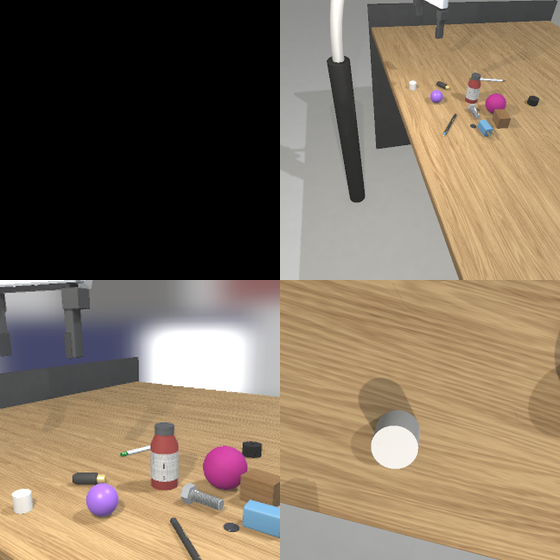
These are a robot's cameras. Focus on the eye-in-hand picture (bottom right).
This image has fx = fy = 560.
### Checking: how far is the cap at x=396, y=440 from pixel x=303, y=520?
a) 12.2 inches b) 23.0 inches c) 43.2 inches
c

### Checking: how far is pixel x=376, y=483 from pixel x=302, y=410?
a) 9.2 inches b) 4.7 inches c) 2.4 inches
c

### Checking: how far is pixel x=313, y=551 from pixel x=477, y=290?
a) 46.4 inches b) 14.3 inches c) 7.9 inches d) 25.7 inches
a

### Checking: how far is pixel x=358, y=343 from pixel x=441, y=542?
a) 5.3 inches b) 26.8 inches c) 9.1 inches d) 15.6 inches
a

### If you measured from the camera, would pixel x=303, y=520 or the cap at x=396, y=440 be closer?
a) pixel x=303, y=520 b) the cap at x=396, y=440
b

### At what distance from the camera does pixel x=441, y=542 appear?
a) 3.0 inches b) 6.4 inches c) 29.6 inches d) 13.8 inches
d

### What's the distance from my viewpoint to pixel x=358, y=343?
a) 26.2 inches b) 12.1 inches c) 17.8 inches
b

